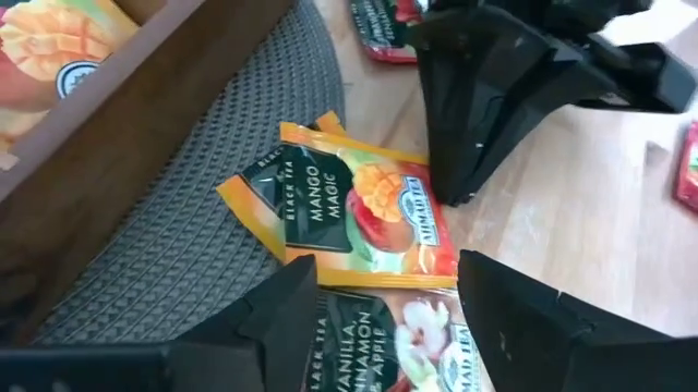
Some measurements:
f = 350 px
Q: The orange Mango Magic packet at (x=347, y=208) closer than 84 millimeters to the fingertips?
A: yes
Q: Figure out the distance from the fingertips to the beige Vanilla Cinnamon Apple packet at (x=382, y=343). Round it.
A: I'd put it at 4 centimeters.
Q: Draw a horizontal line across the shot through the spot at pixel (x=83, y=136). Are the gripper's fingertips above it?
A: No.
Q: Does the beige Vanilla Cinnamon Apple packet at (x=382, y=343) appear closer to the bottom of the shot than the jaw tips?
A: Yes.
